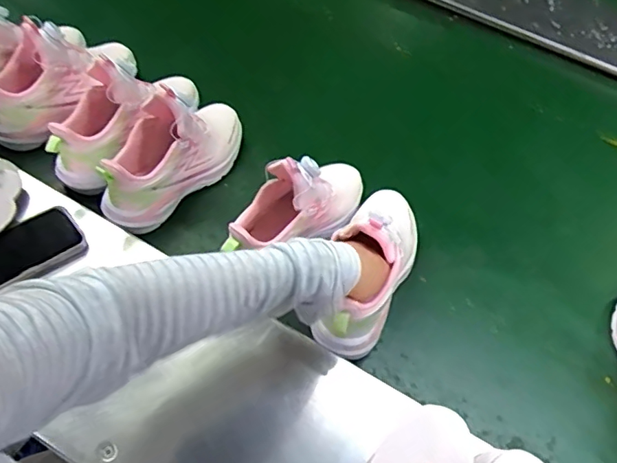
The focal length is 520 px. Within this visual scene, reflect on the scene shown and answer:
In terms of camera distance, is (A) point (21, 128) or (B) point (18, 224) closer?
(B) point (18, 224)

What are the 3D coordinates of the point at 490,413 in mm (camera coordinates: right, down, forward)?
(213, 213, 608)

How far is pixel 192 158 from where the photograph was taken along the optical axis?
69.4 centimetres

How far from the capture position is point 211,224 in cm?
73.1

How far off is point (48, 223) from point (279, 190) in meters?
0.283

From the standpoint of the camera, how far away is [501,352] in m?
0.655

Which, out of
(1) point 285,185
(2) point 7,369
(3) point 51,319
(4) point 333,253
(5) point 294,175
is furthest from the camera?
(1) point 285,185

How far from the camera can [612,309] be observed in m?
0.705

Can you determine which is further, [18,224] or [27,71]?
[27,71]

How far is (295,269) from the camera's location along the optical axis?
1.586 ft

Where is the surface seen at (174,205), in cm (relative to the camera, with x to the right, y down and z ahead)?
(-17.9, -3.6, 69.8)

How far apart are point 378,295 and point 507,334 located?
213 mm

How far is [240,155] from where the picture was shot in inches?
30.20

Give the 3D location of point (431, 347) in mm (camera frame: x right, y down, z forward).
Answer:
(152, 145, 646)

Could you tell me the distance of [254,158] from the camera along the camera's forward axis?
76.9cm

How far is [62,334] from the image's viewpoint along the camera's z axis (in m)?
0.346

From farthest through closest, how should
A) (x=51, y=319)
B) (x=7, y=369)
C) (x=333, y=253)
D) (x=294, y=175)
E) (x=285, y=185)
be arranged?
(x=285, y=185)
(x=294, y=175)
(x=333, y=253)
(x=51, y=319)
(x=7, y=369)

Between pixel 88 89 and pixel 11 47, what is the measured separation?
0.376ft

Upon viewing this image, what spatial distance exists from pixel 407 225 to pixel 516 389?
23.9 cm

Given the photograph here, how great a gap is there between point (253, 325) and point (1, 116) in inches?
18.06

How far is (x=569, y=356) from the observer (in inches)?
25.86

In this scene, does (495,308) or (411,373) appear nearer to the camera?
(411,373)

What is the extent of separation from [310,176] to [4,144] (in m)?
0.453
